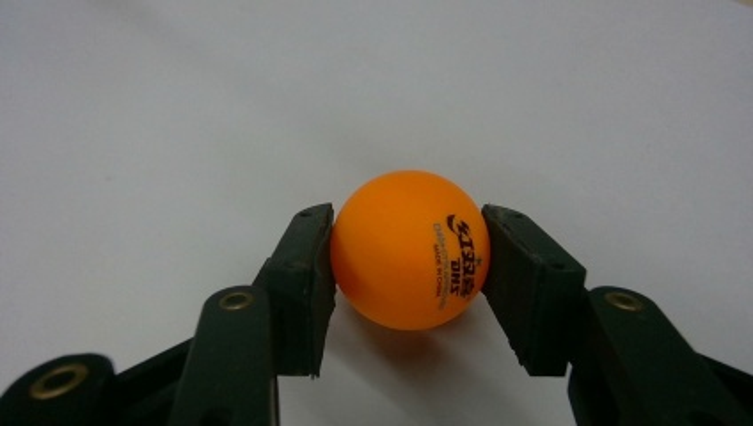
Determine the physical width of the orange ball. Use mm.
32mm

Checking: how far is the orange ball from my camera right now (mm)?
Close to 70mm.

